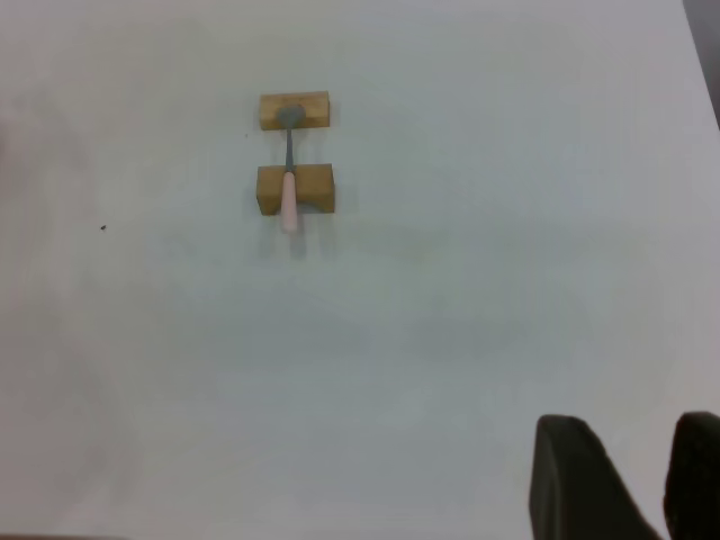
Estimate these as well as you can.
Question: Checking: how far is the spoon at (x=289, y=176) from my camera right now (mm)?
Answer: ~532 millimetres

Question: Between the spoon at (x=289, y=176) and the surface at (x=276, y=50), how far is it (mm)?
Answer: ~173 millimetres

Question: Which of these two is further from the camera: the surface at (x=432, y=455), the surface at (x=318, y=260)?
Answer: the surface at (x=318, y=260)

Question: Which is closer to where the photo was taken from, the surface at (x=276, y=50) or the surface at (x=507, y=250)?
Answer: the surface at (x=507, y=250)

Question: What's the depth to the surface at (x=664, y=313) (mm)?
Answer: ~506 millimetres

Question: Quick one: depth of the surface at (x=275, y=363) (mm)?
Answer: ~496 millimetres

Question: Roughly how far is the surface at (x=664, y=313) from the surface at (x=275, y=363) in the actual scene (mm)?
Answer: ~287 millimetres

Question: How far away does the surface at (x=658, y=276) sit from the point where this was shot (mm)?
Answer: ~520 millimetres

